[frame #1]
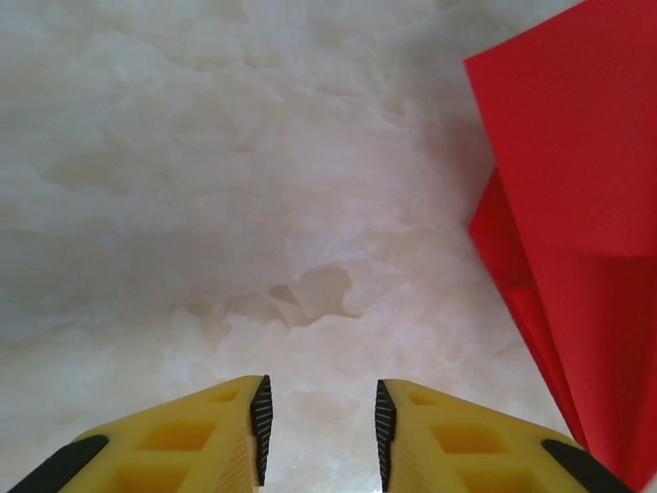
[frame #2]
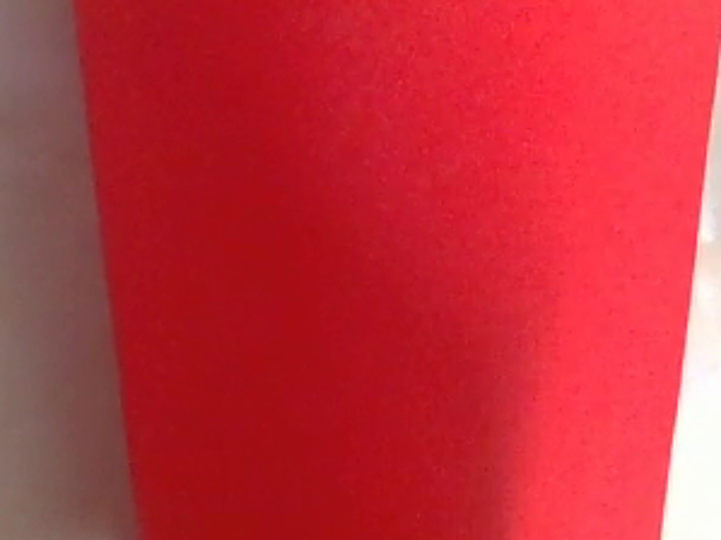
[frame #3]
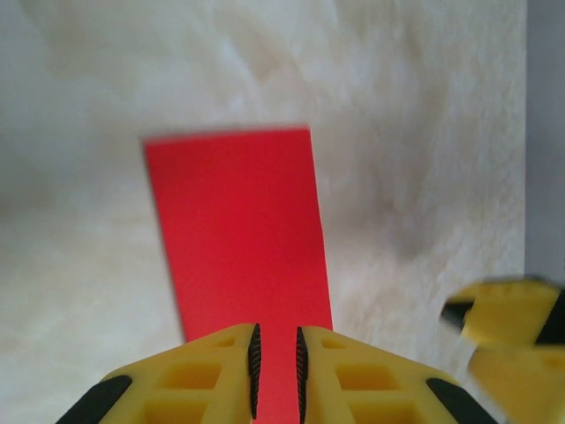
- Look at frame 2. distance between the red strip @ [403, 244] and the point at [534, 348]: 2.5 cm
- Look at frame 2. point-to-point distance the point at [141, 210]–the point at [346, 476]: 3.4 cm
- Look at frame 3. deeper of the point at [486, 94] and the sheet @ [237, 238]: the point at [486, 94]
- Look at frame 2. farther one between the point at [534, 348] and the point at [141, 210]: the point at [534, 348]
